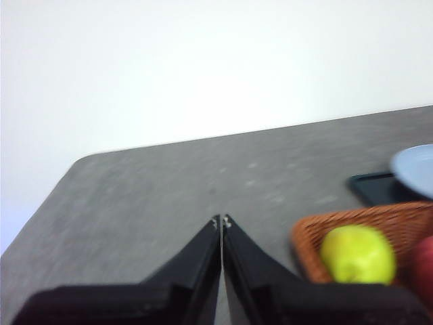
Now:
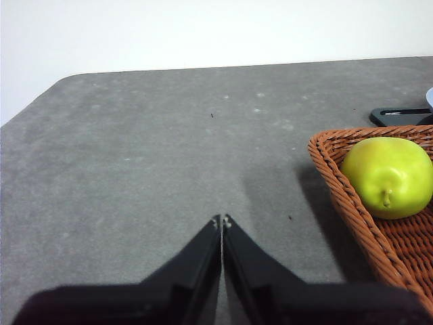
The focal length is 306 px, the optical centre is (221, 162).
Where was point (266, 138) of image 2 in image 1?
[260, 213]
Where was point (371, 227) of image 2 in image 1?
hidden
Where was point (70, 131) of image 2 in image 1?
[91, 218]
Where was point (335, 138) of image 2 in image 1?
[314, 224]
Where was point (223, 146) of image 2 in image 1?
hidden
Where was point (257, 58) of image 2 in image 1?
[247, 126]
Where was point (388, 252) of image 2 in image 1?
out of view
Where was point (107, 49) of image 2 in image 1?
[115, 132]
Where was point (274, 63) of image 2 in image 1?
[262, 129]
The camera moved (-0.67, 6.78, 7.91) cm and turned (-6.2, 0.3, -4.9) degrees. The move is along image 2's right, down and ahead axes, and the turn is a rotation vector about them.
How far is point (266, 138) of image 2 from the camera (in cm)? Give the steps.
Same point in image 1: (260, 213)
Lens distortion: small
With the camera's turn undone = (260, 213) rotated by (6.2, -0.3, 4.9) degrees = (255, 182)
Shift in y = 182 - 138 = 44 px
Pixels from centre = 182 - 162 = 20 px
Depth = (focal length * move down - pixels from centre * move ahead) / shift = (306 * 6.78 - 20 * 7.91) / 44 = (2074.68 - 158.2) / 44 = 1916.48 / 44 = 43.6 cm
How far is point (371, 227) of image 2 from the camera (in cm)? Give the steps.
Same point in image 1: hidden, so can't triangulate
Depth by eye: about 20.6 cm
